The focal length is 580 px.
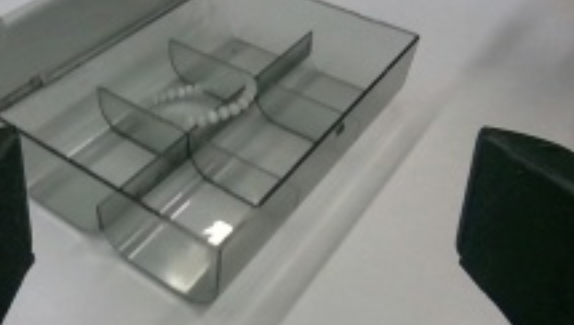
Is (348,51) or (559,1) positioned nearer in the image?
(348,51)

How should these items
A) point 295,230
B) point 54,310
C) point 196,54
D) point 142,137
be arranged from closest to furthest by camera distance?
point 54,310 → point 295,230 → point 142,137 → point 196,54

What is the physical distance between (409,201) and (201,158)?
10.4 centimetres

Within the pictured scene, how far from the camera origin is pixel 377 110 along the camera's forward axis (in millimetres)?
331

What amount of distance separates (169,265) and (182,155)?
0.235 ft

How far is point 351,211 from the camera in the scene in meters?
0.283

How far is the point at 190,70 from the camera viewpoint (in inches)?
13.07

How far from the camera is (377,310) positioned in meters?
0.244

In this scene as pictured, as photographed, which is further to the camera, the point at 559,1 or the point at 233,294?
the point at 559,1

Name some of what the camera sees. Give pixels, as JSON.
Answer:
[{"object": "box", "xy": [217, 230]}]

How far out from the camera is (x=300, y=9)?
0.346m

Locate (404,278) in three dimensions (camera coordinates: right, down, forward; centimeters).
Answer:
(4.9, 5.0, 25.7)

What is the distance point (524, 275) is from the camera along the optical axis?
94 mm

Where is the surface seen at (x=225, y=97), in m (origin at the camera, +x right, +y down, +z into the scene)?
(-0.036, -0.037, 0.327)

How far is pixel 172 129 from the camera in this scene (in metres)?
0.275

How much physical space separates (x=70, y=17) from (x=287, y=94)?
17.3 cm

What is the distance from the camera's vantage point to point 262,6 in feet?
1.172

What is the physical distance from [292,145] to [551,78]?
180 mm
